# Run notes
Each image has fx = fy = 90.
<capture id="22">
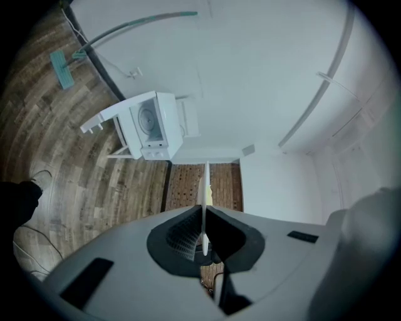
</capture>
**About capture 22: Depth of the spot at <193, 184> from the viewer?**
~1.65 m

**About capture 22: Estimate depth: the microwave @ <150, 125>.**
~0.71 m

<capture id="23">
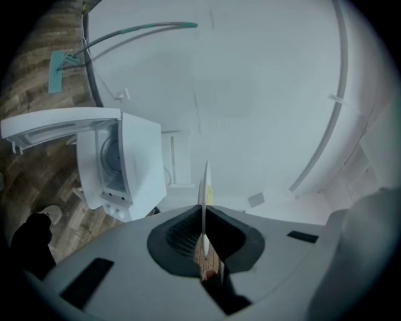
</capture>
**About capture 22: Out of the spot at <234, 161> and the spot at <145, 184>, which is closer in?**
the spot at <145, 184>

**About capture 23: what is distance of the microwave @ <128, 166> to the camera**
~0.30 m

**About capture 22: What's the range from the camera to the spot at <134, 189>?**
~1.02 m

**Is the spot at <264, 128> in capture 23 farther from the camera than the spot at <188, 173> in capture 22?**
no

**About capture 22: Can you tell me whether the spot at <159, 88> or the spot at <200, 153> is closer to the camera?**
the spot at <159, 88>

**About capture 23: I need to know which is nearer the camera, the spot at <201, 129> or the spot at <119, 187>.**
the spot at <119, 187>

